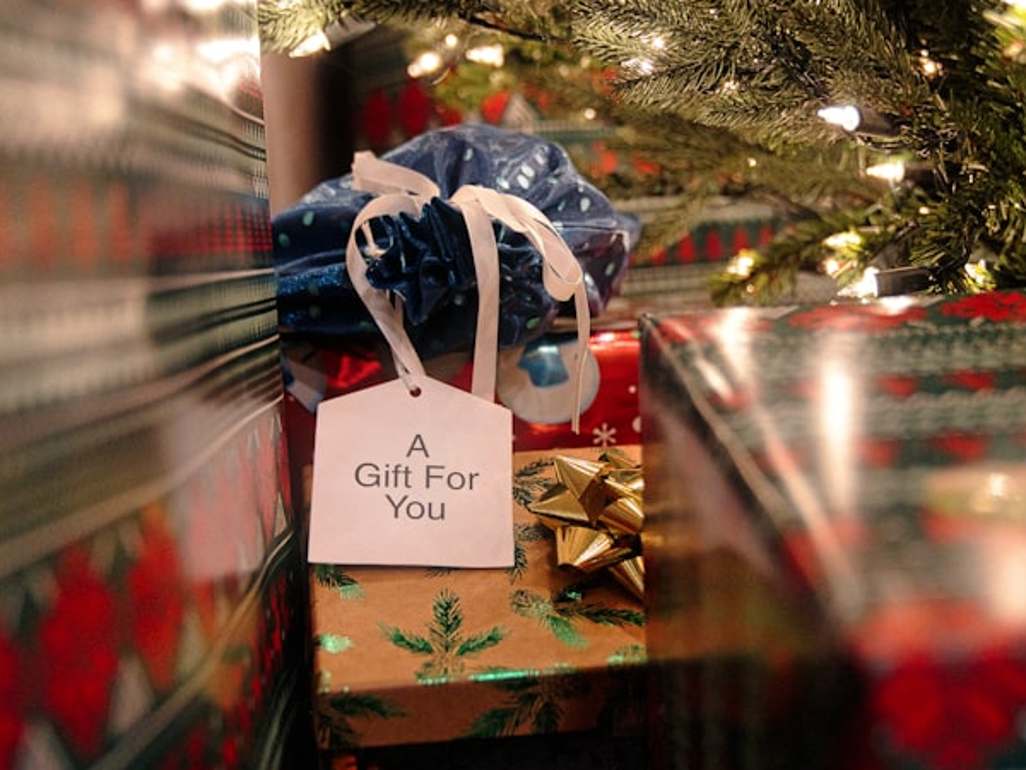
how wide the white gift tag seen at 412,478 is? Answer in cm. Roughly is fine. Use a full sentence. The white gift tag seen at 412,478 is roughly 8 centimetres across.
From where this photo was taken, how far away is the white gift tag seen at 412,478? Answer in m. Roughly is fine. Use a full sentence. From the viewpoint of this photo, the white gift tag seen at 412,478 is 0.67 metres away.
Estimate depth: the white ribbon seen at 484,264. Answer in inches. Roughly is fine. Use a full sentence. Relative to the camera, the white ribbon seen at 484,264 sits at a depth of 28 inches.
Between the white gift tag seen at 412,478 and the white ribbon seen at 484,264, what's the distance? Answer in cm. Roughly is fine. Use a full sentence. distance from the white gift tag seen at 412,478 to the white ribbon seen at 484,264 is roughly 10 centimetres
